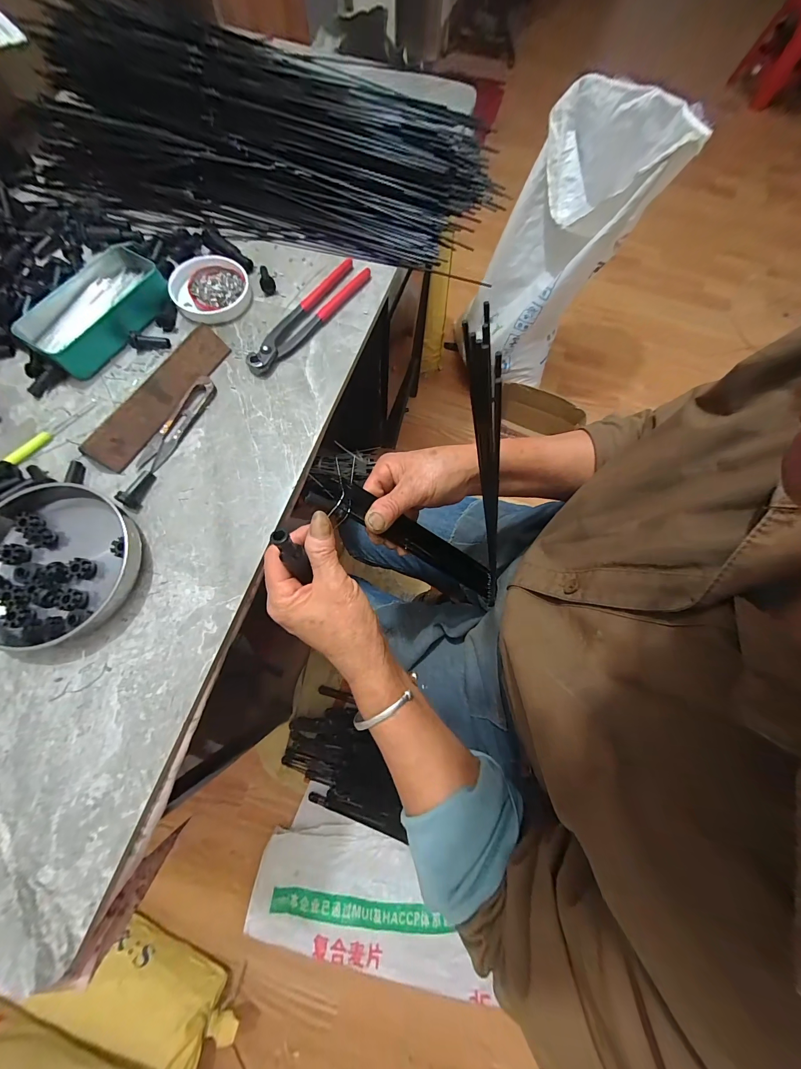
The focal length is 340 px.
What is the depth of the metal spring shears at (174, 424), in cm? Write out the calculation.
Opposite edges: (211, 379), (139, 470)
True size across the view ≈ 12.0 cm
Size in the image = sqrt((211 - 139)^2 + (470 - 379)^2) = 116 px
Distance = focal length * true size / size in the image = 340 * 12.0 / 116 = 35.2 cm
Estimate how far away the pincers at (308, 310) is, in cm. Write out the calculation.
Opposite edges: (255, 376), (366, 268)
True size across the view ≈ 18.1 cm
Size in the image = sqrt((366 - 255)^2 + (376 - 268)^2) = 155 px
Distance = focal length * true size / size in the image = 340 * 18.1 / 155 = 39.7 cm
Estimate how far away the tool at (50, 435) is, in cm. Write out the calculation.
Opposite edges: (8, 464), (96, 401)
True size across the view ≈ 11.0 cm
Size in the image = sqrt((96 - 8)^2 + (464 - 401)^2) = 108 px
Distance = focal length * true size / size in the image = 340 * 11.0 / 108 = 34.6 cm
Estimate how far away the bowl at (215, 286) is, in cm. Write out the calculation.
Opposite edges: (167, 290), (252, 290)
True size across the view ≈ 10.2 cm
Size in the image = 252 - 167 = 85 px
Distance = focal length * true size / size in the image = 340 * 10.2 / 85 = 40.8 cm
